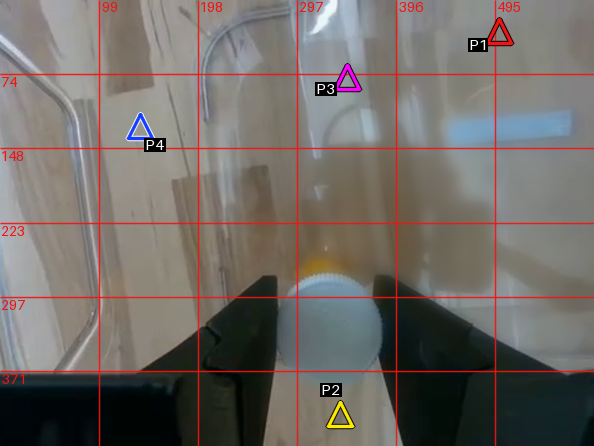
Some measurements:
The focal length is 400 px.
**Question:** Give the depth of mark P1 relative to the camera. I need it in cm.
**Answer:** Depth: 14.7 centimeters.

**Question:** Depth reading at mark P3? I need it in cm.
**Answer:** About 15.4 centimeters from the camera.

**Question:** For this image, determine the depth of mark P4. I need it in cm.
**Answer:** Close to 16.7 centimeters.

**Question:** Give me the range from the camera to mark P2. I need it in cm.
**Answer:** The depth is 16.7 centimeters.

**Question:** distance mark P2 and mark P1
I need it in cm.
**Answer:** That's roughly 16.2 centimeters.

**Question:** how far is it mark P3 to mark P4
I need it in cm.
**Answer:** That's roughly 8.7 centimeters.

